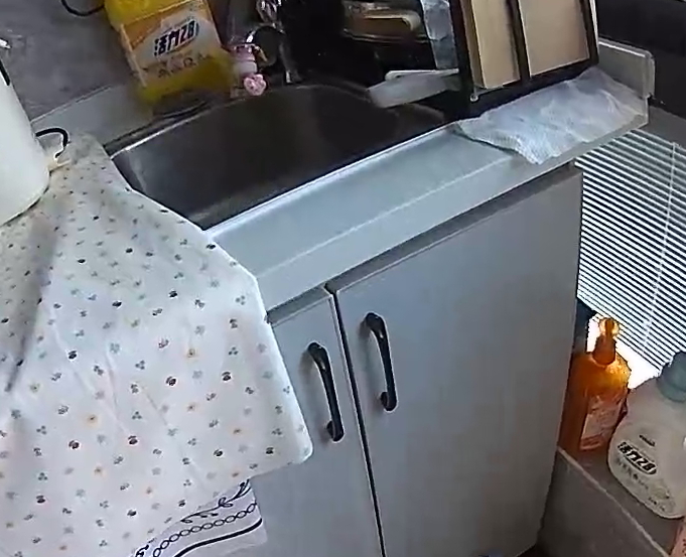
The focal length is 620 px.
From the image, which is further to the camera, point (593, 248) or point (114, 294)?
point (593, 248)

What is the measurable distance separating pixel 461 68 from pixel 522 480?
0.617 m

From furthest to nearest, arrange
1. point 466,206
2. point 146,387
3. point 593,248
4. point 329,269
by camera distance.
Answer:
1. point 593,248
2. point 466,206
3. point 329,269
4. point 146,387

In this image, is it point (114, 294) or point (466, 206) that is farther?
point (466, 206)

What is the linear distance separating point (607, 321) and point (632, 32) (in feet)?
1.226

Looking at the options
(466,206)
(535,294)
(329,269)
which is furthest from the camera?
(535,294)

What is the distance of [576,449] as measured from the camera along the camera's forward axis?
35.12 inches

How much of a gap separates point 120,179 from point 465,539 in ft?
2.357

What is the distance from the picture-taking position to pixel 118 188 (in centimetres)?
59.3

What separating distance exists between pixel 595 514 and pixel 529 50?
69.1 centimetres

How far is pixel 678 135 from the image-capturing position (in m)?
0.654

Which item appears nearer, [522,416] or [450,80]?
[450,80]

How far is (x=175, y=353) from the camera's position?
1.438ft

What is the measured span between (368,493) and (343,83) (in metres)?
0.509

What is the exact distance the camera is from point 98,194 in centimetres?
59.7

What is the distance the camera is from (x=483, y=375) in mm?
696

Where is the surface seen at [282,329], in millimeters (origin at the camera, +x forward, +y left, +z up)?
(514, 50, -43)

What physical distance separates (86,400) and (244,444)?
0.472 ft

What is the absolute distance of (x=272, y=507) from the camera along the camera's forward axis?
2.014 ft

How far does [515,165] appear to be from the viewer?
1.826ft

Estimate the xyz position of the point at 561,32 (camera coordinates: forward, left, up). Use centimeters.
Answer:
(59.3, -23.9, 26.2)

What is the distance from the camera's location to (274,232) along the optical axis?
0.510 meters

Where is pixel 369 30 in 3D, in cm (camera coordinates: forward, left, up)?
(68.8, -4.1, 29.0)
